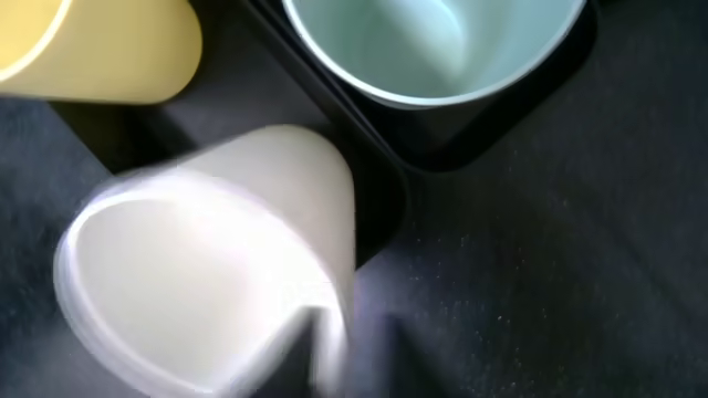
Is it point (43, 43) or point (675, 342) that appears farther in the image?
point (675, 342)

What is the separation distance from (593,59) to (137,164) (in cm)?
23.0

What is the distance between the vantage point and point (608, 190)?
0.561ft

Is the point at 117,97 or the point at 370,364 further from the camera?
the point at 370,364

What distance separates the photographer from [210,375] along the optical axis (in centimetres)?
10.6

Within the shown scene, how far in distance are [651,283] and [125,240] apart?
22.5 centimetres

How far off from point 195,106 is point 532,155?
0.551 feet

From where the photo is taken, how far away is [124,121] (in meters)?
0.188

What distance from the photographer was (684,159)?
166mm

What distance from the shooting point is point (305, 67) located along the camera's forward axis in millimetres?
176

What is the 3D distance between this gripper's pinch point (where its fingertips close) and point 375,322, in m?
0.099

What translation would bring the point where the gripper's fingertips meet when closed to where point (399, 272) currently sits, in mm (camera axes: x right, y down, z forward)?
(23, 6, 88)

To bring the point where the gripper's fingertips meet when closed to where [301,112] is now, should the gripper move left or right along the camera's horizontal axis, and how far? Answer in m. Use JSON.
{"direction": "left", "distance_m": 0.027}

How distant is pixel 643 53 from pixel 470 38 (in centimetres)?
7.9

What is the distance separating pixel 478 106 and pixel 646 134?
78 millimetres

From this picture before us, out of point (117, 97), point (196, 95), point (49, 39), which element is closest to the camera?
point (49, 39)

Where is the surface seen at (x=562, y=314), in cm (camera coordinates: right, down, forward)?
(10.5, 5.6, 18.1)

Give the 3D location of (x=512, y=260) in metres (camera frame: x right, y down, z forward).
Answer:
(0.078, 0.028, 0.179)

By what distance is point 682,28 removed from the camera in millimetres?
159

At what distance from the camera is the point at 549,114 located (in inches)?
6.61

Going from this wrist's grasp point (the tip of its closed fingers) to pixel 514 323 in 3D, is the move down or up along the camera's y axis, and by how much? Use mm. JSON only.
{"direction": "down", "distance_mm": 32}

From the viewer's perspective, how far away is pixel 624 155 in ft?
0.551

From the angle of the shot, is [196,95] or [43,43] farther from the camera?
[196,95]

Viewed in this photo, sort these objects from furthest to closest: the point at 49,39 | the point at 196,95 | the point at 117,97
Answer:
the point at 196,95
the point at 117,97
the point at 49,39

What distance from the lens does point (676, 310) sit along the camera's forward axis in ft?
0.580

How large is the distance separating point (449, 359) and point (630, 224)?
11.1 centimetres

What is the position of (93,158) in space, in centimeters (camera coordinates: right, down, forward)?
(-14.3, -2.5, 19.6)
